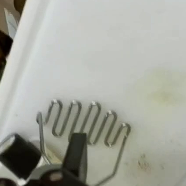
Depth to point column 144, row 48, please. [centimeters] Around 34.5cm
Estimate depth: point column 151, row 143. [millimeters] Around 406mm
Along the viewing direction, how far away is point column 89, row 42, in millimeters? Around 345mm
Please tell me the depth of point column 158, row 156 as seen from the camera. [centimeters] Around 41.6cm
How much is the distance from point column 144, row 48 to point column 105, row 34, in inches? Around 1.7in
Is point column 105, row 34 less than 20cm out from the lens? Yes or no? No
